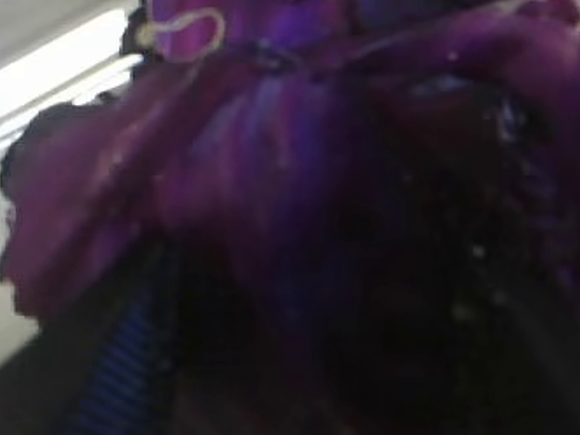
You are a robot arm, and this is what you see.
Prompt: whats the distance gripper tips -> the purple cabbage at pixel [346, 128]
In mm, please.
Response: Approximately 30 mm.

